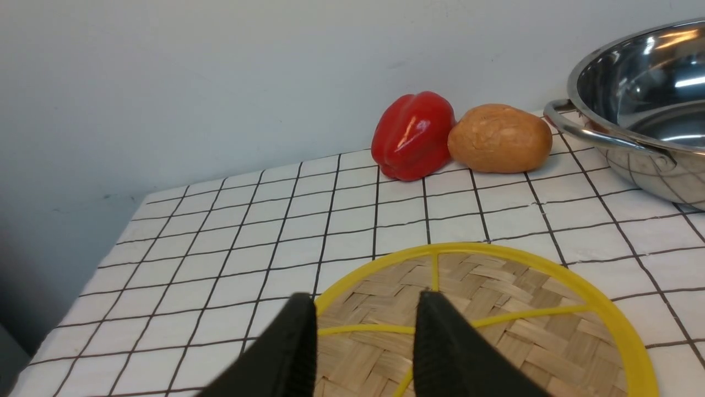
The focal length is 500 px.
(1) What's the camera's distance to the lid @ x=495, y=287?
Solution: 317 mm.
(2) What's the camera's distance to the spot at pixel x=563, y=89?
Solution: 551 mm.
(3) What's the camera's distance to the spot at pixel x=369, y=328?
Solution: 311 mm.
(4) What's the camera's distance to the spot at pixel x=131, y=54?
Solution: 530 mm.
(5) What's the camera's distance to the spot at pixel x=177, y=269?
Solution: 467 mm.
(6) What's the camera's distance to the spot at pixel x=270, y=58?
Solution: 532 mm.
